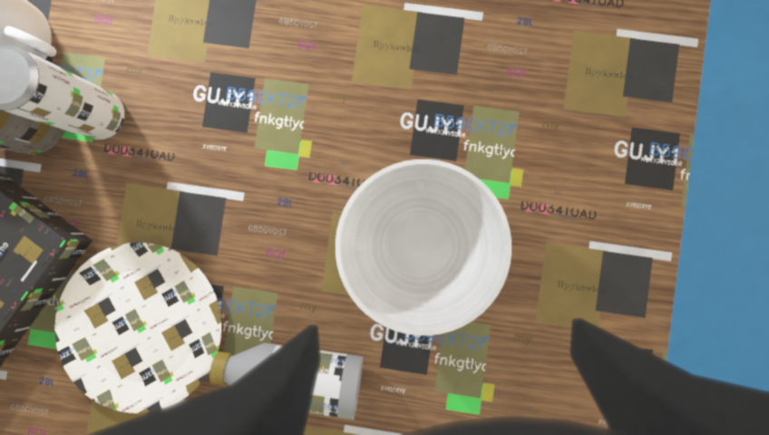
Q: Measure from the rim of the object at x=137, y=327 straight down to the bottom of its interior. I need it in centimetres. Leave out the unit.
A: 1
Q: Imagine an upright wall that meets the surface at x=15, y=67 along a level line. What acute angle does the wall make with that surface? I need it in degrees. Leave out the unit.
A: 90
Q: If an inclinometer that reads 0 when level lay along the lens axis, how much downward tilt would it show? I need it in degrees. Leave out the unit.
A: 87
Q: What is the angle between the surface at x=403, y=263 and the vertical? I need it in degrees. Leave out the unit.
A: 90
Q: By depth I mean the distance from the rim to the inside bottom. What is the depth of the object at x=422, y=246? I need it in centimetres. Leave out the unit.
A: 8
